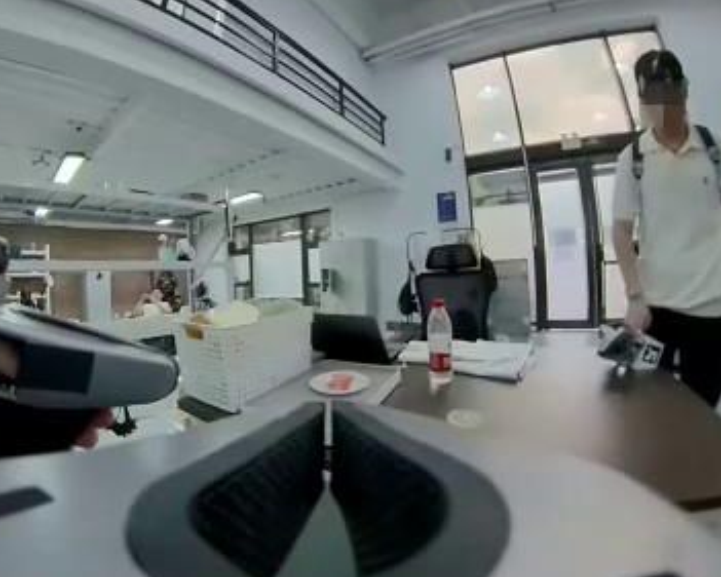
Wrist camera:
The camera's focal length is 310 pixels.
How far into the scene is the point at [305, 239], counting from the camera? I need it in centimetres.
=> 558.7 cm
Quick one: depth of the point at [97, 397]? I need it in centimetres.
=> 11.0 cm
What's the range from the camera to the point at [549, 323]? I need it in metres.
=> 4.052 m
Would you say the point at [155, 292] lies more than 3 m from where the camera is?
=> yes
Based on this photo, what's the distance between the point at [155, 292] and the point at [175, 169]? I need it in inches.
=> 89.3 in
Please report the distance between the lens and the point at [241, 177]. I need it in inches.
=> 164.7 in
